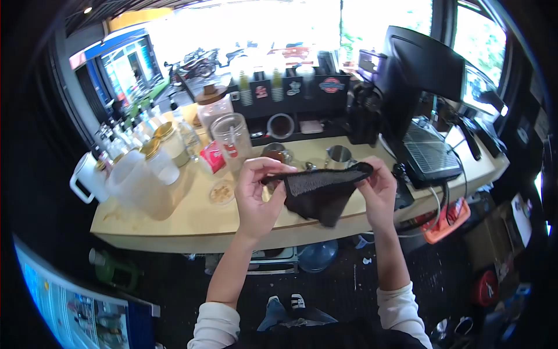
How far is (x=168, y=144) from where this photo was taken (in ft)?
1.77

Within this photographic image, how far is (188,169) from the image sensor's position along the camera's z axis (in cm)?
61.5

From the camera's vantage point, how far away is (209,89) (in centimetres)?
53.5

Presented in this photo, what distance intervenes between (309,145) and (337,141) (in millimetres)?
115

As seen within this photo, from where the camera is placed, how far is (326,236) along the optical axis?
1.955 ft

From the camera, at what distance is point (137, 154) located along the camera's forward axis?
0.36 m

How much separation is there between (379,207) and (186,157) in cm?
66.3

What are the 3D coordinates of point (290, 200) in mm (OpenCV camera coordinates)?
(18, 45, 397)

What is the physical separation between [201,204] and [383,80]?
721mm

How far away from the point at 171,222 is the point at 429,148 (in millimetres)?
925

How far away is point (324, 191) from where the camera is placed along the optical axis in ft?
1.07

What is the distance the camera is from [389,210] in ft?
0.77

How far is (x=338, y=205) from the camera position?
338mm

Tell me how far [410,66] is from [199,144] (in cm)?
76.0

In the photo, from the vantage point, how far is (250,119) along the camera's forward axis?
62.5 centimetres

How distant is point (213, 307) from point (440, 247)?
1861mm

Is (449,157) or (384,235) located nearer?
(384,235)

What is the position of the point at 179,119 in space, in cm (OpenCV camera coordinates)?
(-34.4, -20.4, 50.2)

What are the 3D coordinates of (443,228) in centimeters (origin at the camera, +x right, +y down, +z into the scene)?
(112.8, 34.1, 83.7)
